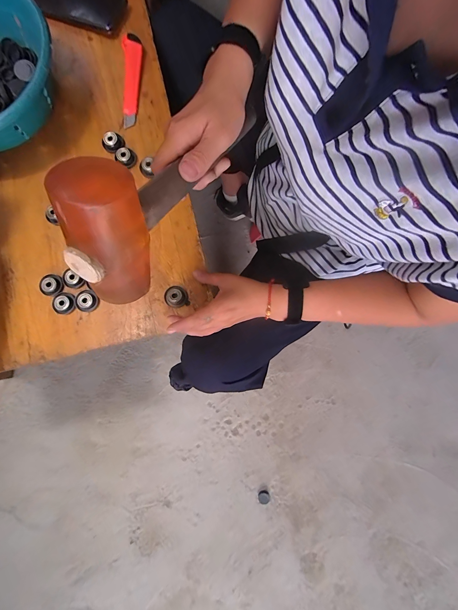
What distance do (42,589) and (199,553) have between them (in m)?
0.468

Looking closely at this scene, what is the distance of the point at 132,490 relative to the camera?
81.8 cm

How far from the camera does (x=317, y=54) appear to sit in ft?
0.745

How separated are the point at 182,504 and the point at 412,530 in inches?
27.45

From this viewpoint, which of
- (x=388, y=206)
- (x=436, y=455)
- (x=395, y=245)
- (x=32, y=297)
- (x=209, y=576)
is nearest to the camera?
(x=388, y=206)

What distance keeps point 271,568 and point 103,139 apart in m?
1.129

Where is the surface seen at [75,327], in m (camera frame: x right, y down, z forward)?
(-0.228, 0.033, 0.400)

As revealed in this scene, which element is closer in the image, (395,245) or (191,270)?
(395,245)

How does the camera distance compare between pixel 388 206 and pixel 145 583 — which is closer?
pixel 388 206

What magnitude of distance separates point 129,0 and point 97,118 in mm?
228

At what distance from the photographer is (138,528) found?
79.9cm

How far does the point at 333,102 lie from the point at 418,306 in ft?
0.783

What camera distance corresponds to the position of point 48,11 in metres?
0.459

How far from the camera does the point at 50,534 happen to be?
2.646 ft

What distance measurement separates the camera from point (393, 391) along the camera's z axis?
913mm

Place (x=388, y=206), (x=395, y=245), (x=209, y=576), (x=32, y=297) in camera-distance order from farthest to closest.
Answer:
(x=209, y=576), (x=32, y=297), (x=395, y=245), (x=388, y=206)

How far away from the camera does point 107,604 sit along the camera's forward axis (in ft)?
2.546

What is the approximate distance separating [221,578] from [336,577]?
33.4 cm

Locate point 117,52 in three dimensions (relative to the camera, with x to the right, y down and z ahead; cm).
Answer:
(-19.5, -44.2, 47.0)

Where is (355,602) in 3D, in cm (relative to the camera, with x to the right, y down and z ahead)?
(37.6, 88.8, 80.3)

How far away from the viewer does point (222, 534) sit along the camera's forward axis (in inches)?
31.45

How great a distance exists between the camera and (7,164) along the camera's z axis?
1.431 ft

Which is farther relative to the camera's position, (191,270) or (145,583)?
(145,583)
